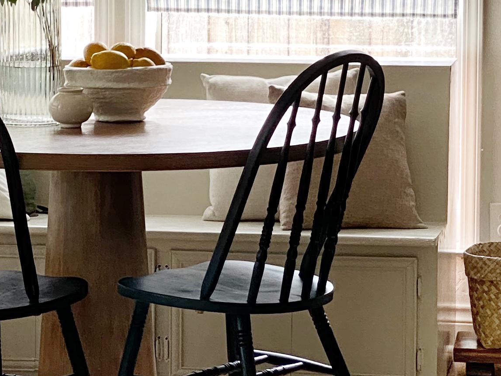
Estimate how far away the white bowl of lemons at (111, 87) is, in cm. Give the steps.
Edge pixels: (64, 79), (170, 79)
True span ≈ 24.0 cm
Span in pixels = 170 - 64 = 106 px
Focal length ≈ 1770 px
Depth = focal length · true span / span in pixels = 1770 · 24.0 / 106 = 400.8 cm
